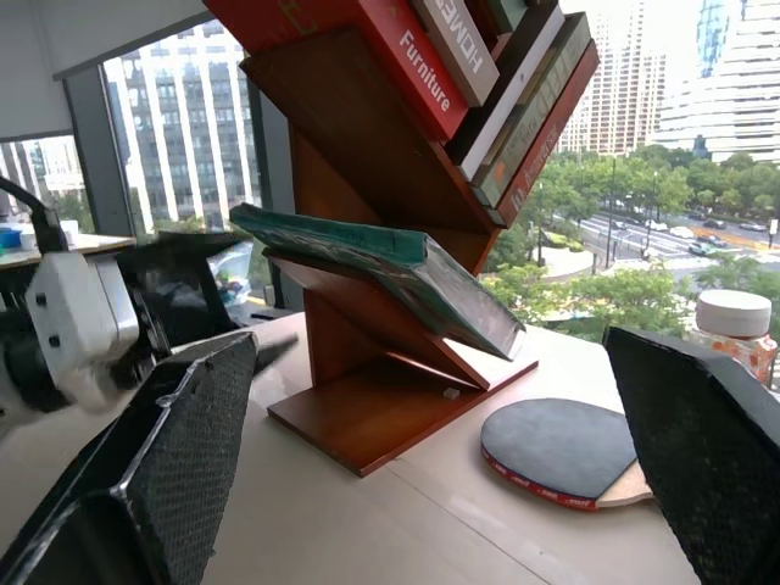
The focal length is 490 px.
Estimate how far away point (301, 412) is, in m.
0.48
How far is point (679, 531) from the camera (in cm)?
7.6
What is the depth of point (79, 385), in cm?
20.7
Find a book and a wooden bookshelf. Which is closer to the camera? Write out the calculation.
Book: pixel (390, 262), depth ~ 29.1 cm
Wooden bookshelf: pixel (365, 355), depth ~ 56.9 cm
Comparison: 29.1 < 56.9
Answer: book
